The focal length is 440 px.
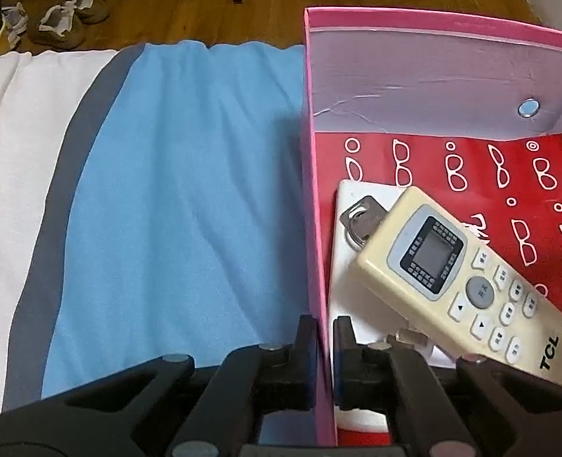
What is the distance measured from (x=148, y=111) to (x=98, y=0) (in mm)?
1120

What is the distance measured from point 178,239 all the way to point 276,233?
0.059 m

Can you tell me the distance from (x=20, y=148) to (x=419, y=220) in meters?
0.291

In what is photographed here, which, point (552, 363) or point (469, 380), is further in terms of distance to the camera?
point (552, 363)

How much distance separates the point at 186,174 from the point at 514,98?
0.232 m

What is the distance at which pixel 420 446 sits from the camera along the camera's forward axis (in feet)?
0.200

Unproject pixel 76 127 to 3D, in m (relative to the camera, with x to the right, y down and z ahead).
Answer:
(-0.159, -0.077, 0.306)

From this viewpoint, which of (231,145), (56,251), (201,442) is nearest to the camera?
(201,442)

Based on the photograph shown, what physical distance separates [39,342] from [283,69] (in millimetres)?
270

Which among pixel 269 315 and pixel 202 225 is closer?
pixel 269 315

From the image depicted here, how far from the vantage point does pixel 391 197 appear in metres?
0.251

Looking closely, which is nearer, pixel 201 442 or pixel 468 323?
pixel 201 442

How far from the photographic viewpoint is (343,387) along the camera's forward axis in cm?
9.6

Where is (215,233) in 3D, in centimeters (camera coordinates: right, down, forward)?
(-3.9, 0.3, 26.2)

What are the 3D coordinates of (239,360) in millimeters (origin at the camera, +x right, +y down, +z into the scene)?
(-10, 30, 97)

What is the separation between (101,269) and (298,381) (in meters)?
0.192

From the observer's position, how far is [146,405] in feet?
0.243

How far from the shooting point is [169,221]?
10.51 inches

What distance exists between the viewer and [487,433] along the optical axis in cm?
6.8

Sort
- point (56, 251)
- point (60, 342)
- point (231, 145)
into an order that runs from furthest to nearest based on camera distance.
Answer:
point (231, 145), point (56, 251), point (60, 342)

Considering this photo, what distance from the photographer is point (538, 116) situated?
0.280 metres

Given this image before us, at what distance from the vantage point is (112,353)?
0.224m

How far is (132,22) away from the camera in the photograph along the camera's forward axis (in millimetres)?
1072
